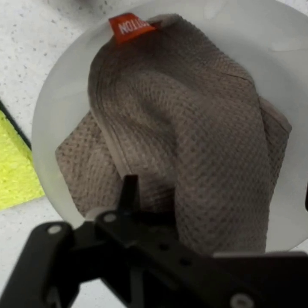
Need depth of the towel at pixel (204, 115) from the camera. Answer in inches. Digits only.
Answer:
6.5
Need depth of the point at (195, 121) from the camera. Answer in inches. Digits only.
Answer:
6.3
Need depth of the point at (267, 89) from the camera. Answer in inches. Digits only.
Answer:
9.6
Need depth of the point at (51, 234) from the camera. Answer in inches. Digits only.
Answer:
4.1
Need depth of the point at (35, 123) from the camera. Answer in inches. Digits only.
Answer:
7.2
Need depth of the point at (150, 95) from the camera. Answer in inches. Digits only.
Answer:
7.0
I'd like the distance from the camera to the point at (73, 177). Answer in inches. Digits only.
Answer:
7.5
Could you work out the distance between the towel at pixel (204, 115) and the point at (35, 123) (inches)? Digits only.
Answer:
3.8
